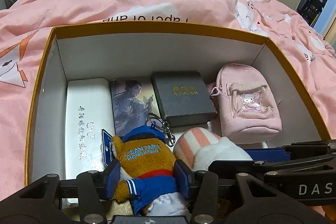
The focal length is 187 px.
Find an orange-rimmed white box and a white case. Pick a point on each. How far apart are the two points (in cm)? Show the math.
Orange-rimmed white box: at (161, 25), depth ≈ 19.0 cm
White case: at (86, 115), depth ≈ 20.9 cm
Offset across the image ≈ 13.4 cm
Depth offset = 20.9 - 19.0 = 1.9 cm
Total distance = sqrt(offset across the image^2 + depth offset^2) = sqrt(13.4^2 + 1.9^2) = 13.5 cm
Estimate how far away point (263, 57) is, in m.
0.242
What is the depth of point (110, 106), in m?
0.229
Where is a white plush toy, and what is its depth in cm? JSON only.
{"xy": [219, 153], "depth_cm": 16.7}
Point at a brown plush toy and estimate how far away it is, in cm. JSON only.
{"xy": [143, 155], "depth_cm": 15.4}
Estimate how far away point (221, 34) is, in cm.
21.4
